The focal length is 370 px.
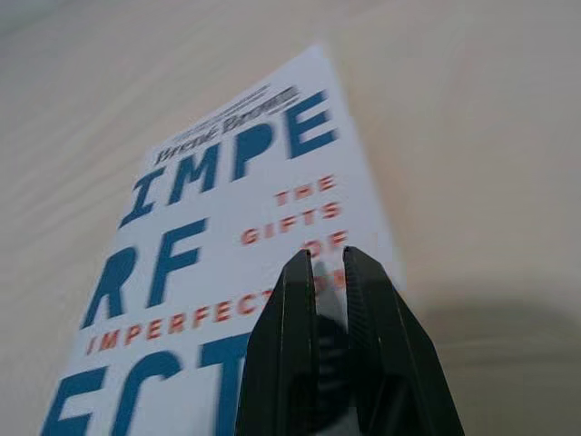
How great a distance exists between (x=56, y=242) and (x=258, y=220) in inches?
6.55

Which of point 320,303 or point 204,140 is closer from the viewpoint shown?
point 320,303

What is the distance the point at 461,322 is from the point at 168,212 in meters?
0.128

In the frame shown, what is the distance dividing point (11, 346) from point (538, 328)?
0.228 m

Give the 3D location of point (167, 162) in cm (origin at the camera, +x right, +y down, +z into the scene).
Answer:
(-7.3, -3.1, 21.4)

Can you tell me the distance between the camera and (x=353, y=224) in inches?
4.84

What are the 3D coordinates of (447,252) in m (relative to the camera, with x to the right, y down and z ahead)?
(0.051, 0.013, 0.120)

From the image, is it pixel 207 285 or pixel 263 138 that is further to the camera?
pixel 263 138

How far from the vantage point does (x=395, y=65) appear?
0.205 m

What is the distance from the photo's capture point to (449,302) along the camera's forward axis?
11.1 cm

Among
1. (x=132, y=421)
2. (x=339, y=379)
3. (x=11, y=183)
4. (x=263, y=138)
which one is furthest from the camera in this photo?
(x=11, y=183)

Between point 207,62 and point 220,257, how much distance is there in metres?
0.239

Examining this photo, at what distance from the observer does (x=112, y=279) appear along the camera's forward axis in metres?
0.158

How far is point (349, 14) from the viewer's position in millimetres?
276

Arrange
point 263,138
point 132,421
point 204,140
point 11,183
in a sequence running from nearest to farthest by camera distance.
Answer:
1. point 132,421
2. point 263,138
3. point 204,140
4. point 11,183

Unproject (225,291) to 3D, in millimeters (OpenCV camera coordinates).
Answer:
(-23, 26, 124)

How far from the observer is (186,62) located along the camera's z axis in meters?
0.336

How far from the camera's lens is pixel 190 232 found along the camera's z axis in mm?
153

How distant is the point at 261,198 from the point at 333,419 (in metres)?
0.085

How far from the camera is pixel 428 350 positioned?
7.1 cm

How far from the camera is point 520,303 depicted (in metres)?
0.105

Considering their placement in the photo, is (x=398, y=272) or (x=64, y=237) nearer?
(x=398, y=272)

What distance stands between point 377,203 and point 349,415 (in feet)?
0.237
